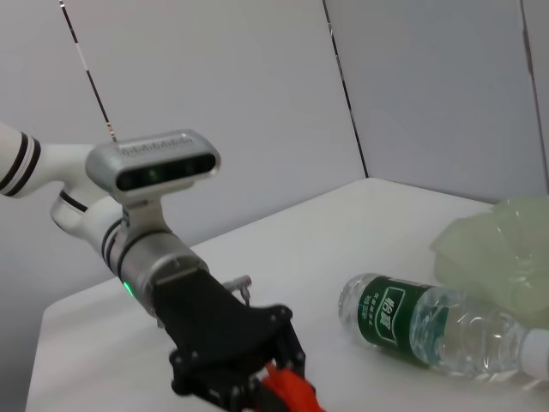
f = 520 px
The plain pale-grey panelled wall located at [215, 86] sits 87.0 centimetres from the camera.
From where the picture was taken, the spot at [293, 215] is about 89.7 centimetres away.
Measured from the camera, the spot at [478, 37] is 61.1 centimetres away.
The spot at [320, 353] appears at a camera distance of 48.1 centimetres.
The range from the camera to the spot at [444, 158] is 75.5 centimetres.
